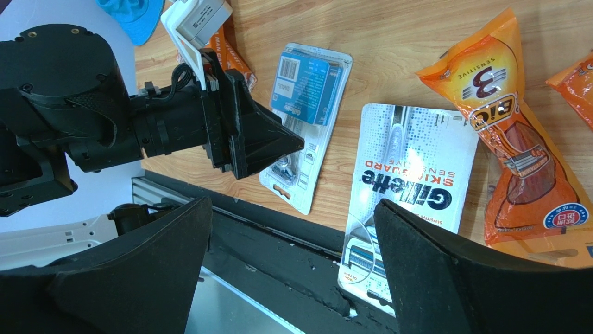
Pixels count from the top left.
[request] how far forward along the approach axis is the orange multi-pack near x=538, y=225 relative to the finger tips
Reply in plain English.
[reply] The orange multi-pack near x=538, y=225 is 1.3cm ahead.
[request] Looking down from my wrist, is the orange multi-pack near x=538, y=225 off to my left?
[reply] no
